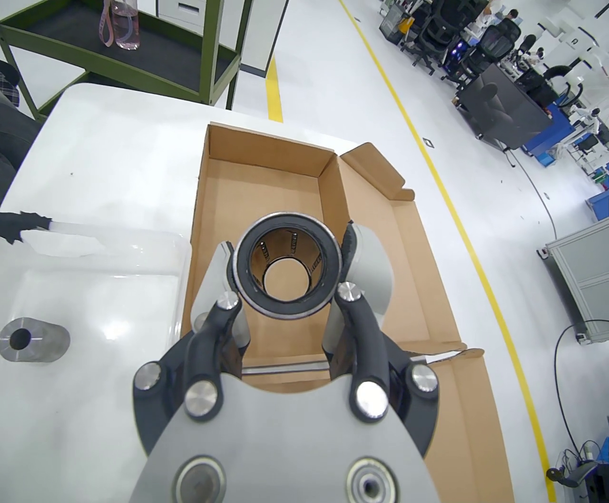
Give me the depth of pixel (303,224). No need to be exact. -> 0.1 meters
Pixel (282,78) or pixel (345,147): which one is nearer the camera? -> pixel (345,147)
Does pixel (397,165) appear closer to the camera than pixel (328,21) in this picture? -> yes
